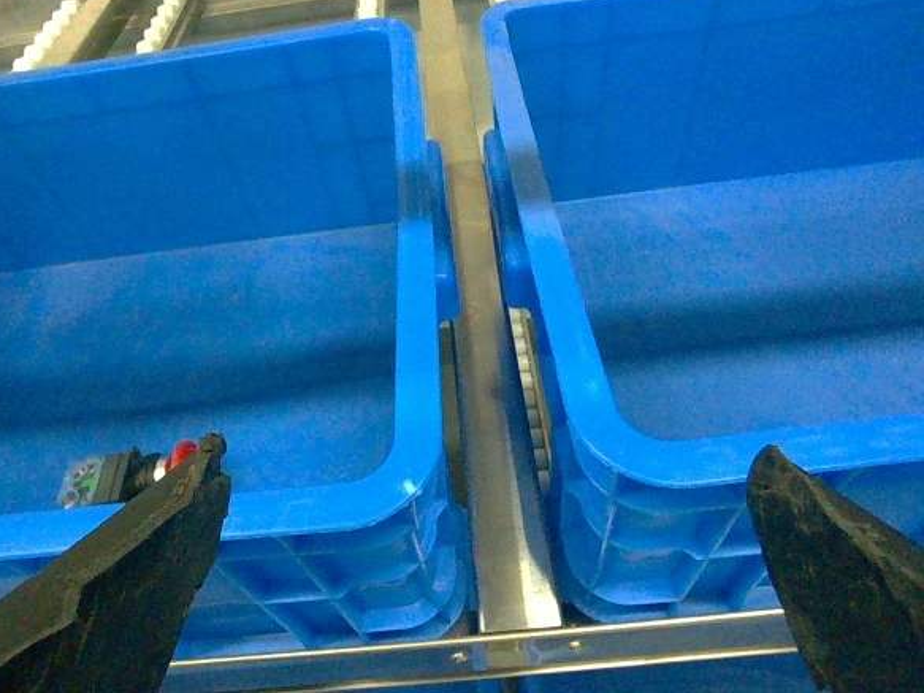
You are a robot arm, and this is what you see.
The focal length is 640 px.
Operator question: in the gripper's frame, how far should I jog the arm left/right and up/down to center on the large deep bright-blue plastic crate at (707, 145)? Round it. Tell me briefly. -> It's 19 cm to the right and 5 cm down.
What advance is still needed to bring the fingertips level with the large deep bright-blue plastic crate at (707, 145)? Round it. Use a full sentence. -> The approach-axis offset between the TCP and the large deep bright-blue plastic crate at (707, 145) is 40 cm.
